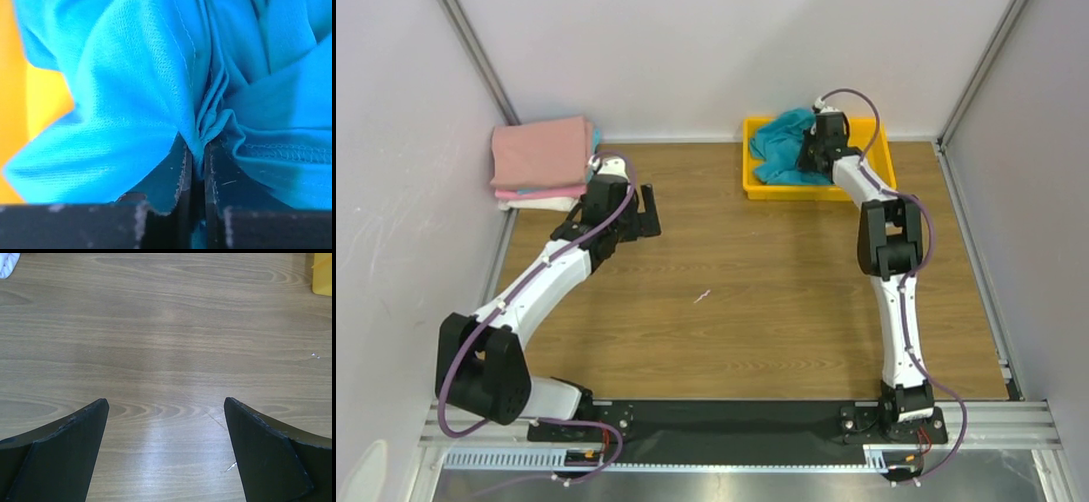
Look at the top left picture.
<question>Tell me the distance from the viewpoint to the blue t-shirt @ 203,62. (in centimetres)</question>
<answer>14.0 cm</answer>
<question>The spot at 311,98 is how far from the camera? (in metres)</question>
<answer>0.142 m</answer>
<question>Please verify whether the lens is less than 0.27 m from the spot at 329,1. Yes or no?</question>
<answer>yes</answer>
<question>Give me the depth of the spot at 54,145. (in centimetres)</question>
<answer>15.3 cm</answer>
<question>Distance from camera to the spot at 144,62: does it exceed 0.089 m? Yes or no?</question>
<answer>yes</answer>
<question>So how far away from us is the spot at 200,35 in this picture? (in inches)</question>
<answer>5.5 in</answer>
